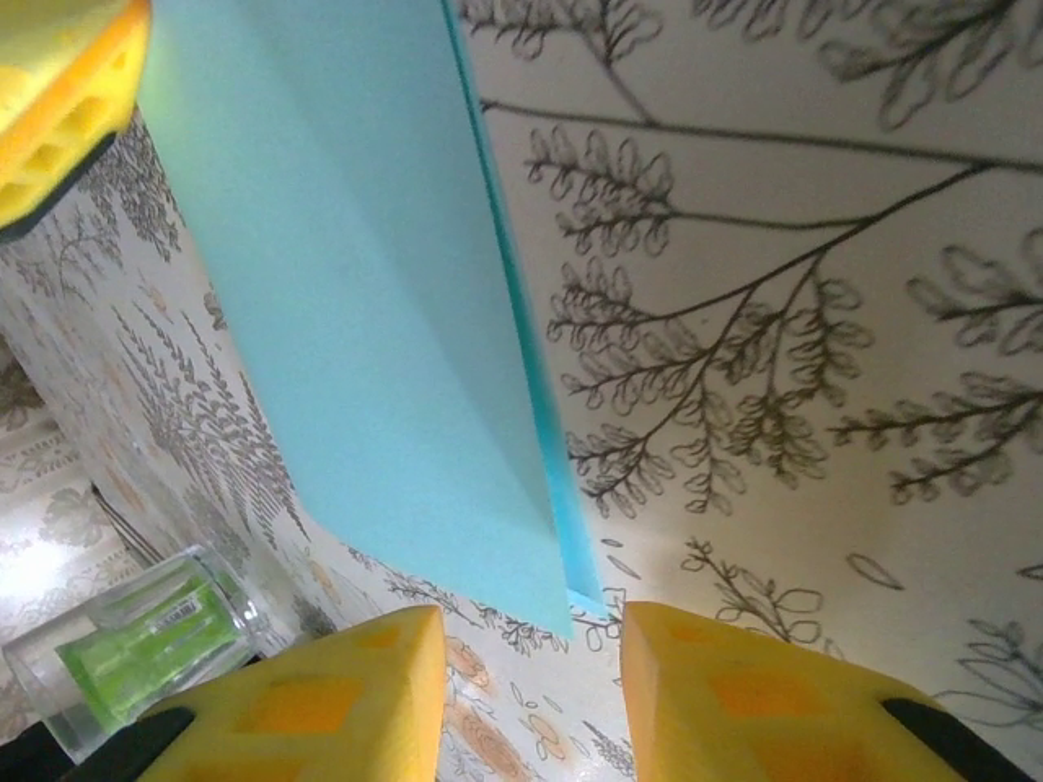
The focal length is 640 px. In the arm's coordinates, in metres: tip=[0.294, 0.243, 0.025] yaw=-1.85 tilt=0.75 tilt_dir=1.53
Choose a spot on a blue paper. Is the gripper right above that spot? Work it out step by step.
Blue paper: at (310, 121)
Going straight down, the gripper lands at: (595, 571)
Error right in the picture ~ -0.055 m
Error up in the picture ~ 0.062 m
Picture right, in the arm's axes = (cos(yaw), sin(yaw)) = (cos(-1.85), sin(-1.85)) = (-0.276, -0.961)
Picture up, in the arm's axes = (-sin(yaw), cos(yaw)) = (0.961, -0.276)
Move = error right * picture right + error up * picture up = -0.055 * (-0.276, -0.961) + 0.062 * (0.961, -0.276) = (0.075, 0.036) m
New position = tip + move = (0.294, 0.243) + (0.075, 0.036) = (0.369, 0.279) m
Distance to move = sqrt(0.075**2 + 0.036**2) = 0.083 m
Lined up (within 0.02 m)? 0.083 >= 0.02, so no
